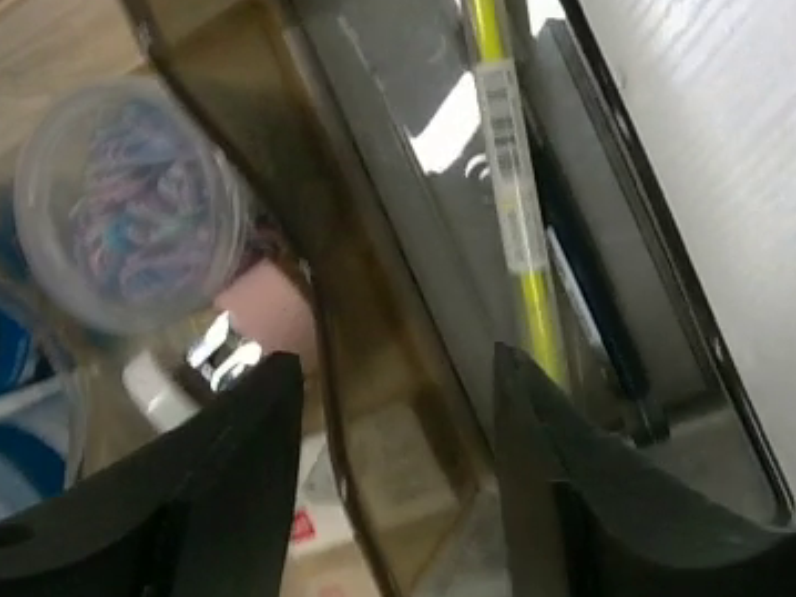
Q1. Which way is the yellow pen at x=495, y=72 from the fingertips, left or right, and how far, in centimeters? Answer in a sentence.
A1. The TCP must translate sideways to align with the yellow pen at x=495, y=72, by 2.1cm to the right.

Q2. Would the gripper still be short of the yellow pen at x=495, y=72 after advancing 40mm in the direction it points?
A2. Yep

